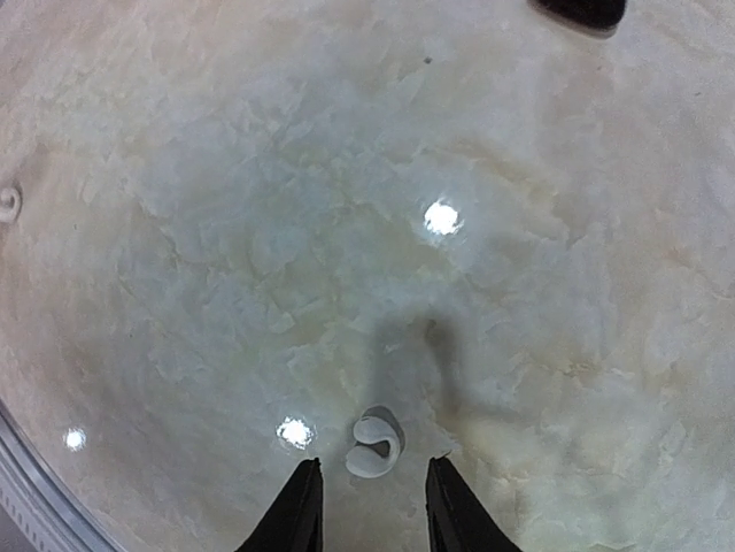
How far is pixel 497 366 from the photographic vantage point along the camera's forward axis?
0.527 ft

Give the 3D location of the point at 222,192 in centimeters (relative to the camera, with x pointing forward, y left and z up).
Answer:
(18.3, 7.3, 4.1)

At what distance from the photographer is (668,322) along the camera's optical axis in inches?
5.84

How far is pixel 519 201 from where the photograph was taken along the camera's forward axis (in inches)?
6.36

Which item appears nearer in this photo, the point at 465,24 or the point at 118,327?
the point at 465,24

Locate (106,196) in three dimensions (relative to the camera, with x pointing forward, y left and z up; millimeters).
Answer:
(196, 158, 47)

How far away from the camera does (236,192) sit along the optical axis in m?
0.18

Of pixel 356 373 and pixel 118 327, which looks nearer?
pixel 356 373

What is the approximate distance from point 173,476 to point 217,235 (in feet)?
0.46

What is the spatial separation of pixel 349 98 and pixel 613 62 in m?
0.14

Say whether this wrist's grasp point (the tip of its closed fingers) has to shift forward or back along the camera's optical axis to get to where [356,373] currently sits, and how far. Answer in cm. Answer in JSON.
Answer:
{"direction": "forward", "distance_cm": 7.7}

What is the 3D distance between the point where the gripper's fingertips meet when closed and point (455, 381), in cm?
7.9

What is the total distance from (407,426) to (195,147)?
0.17 metres

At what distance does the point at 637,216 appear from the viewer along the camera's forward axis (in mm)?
152

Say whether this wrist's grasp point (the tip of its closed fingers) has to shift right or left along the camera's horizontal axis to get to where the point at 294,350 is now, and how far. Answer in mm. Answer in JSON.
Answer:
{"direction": "left", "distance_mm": 35}

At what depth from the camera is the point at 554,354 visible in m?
0.16

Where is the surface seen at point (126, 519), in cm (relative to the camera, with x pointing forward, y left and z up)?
(18.9, 16.0, -16.1)

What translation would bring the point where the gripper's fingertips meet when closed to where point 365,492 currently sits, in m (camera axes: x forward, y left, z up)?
(0.074, 0.003, -0.051)

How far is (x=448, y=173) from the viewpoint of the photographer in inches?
6.56

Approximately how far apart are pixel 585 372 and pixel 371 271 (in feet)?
0.35

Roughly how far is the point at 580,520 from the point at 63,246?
1.115ft

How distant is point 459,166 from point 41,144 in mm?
293

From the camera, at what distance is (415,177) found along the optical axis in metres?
0.17

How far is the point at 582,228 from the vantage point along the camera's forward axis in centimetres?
15.7
